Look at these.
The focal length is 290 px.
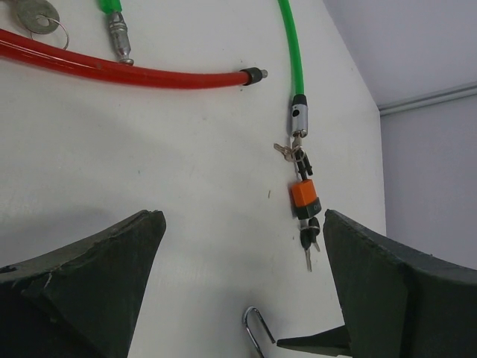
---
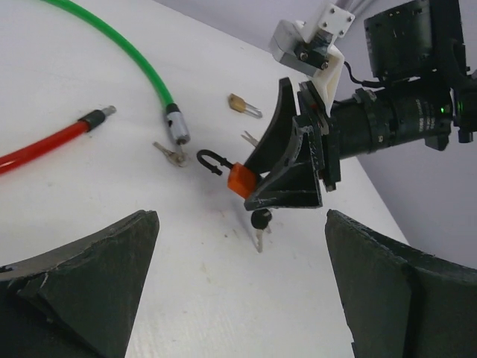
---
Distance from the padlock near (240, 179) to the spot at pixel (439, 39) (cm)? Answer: As the crow flies, the spot at pixel (439, 39) to the padlock near (240, 179) is 21 cm.
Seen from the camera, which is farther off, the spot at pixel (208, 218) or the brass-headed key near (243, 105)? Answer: Looking at the spot at pixel (208, 218) and the brass-headed key near (243, 105), the one further back is the brass-headed key near (243, 105).
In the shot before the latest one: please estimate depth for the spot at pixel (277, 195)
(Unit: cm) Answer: The distance from the camera to the spot at pixel (277, 195) is 33 cm.
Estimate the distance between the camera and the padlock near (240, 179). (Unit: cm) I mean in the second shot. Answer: The camera is separated from the padlock near (240, 179) by 31 cm.
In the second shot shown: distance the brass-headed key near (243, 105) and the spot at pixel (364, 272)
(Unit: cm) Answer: As the crow flies, the brass-headed key near (243, 105) to the spot at pixel (364, 272) is 44 cm.
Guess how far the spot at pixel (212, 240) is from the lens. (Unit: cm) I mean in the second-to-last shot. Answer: The estimated depth of the spot at pixel (212, 240) from the camera is 24 cm.
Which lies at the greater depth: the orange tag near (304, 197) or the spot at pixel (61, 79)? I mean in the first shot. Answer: Of the two, the orange tag near (304, 197) and the spot at pixel (61, 79), the farther is the orange tag near (304, 197).
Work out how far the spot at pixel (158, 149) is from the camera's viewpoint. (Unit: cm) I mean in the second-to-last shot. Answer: The spot at pixel (158, 149) is at a depth of 21 cm.
